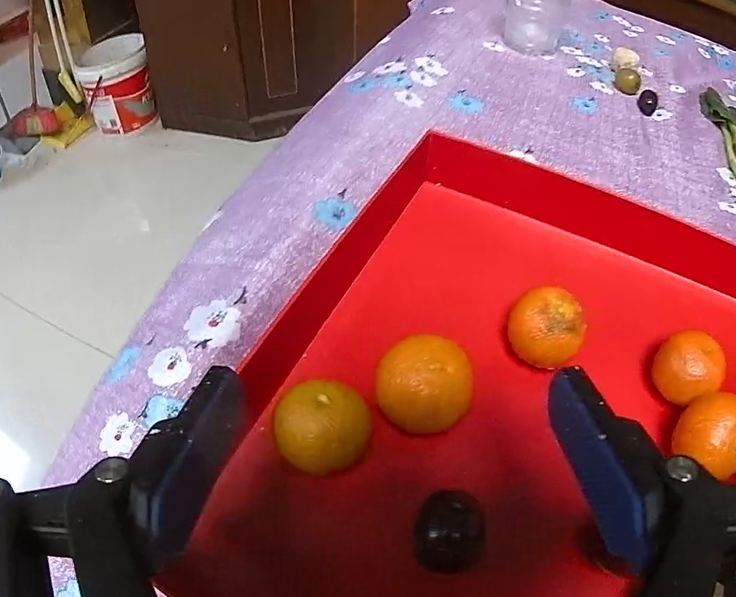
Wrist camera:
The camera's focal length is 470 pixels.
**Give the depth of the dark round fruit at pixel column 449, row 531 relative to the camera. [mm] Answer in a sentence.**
The distance between the lens and the dark round fruit at pixel column 449, row 531 is 128 millimeters.

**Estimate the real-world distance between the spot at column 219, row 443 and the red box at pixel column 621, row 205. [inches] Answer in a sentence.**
The actual distance between the spot at column 219, row 443 and the red box at pixel column 621, row 205 is close to 8.2 inches.

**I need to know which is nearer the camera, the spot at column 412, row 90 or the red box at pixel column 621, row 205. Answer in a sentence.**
In the depth comparison of the spot at column 412, row 90 and the red box at pixel column 621, row 205, the closer one is the red box at pixel column 621, row 205.

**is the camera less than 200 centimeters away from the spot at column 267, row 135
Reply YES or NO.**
YES

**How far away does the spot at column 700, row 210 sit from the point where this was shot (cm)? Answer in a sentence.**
The spot at column 700, row 210 has a depth from the camera of 25.0 centimeters.

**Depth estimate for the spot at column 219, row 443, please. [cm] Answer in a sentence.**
The estimated depth of the spot at column 219, row 443 from the camera is 10.7 centimeters.

